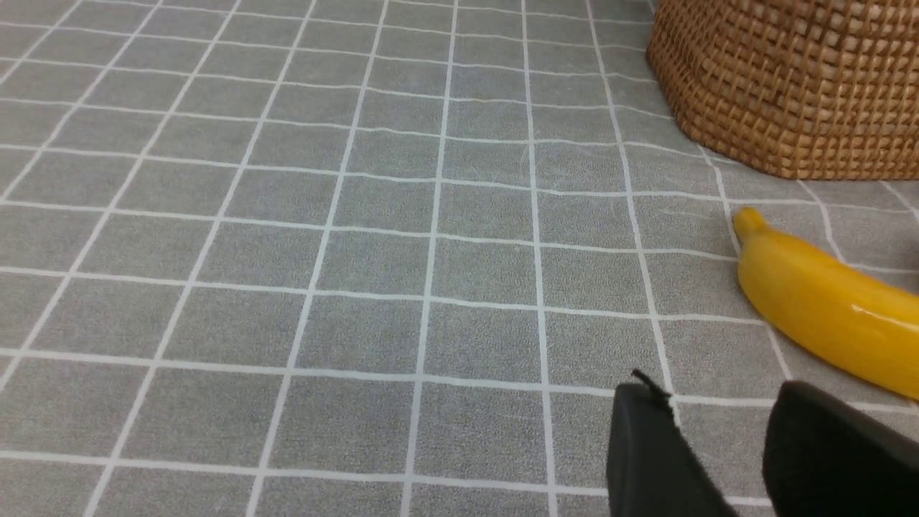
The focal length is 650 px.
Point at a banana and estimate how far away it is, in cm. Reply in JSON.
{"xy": [843, 314], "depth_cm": 23.9}
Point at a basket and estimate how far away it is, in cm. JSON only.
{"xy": [786, 72], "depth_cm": 30.8}
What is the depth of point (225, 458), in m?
0.208
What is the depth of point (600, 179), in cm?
32.8
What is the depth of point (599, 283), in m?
0.276
